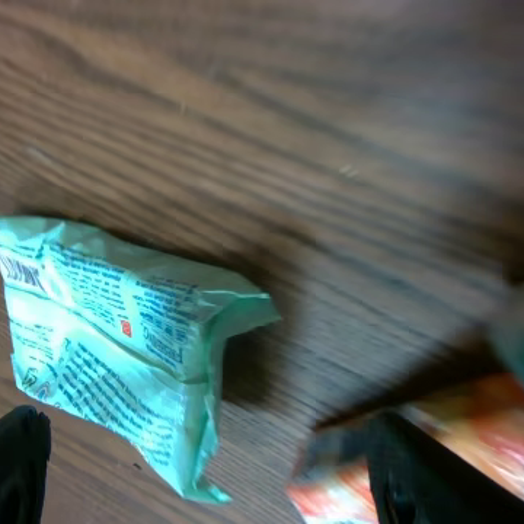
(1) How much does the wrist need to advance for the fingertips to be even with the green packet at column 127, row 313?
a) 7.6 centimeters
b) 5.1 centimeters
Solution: b
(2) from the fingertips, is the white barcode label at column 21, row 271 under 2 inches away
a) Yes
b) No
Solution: b
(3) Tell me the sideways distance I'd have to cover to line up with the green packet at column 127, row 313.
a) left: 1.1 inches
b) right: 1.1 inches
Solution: a
